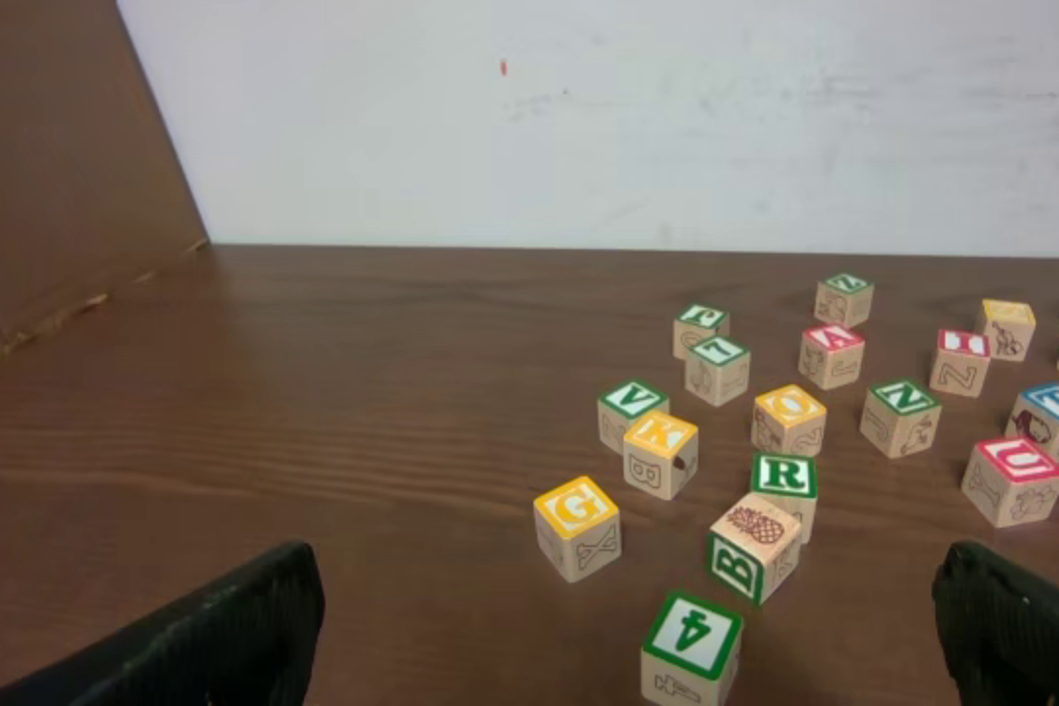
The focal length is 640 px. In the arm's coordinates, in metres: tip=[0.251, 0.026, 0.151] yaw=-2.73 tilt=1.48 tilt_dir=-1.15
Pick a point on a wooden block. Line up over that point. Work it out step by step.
Wooden block: pixel (575, 510)
Where the gripper would land: below the picture
Gap right in the picture ≈ -0.024 m
Gap up in the picture ≈ 0.147 m
Picture right, in the arm's axes = (cos(yaw), sin(yaw)) = (cos(-2.73), sin(-2.73)) = (-0.916, -0.400)
Picture up, in the arm's axes = (-sin(yaw), cos(yaw)) = (0.400, -0.916)
Move = gap right × picture right + gap up × picture up = -0.024 × (-0.916, -0.400) + 0.147 × (0.400, -0.916) = (0.081, -0.125) m
Goal = tip + move = (0.251, 0.026) + (0.081, -0.125) = (0.332, -0.099) m
Length of the move = √(0.081² + (-0.125)²) = 0.149 m
Lined up before moving (within 0.02 m)? 0.149 ≥ 0.02, so no
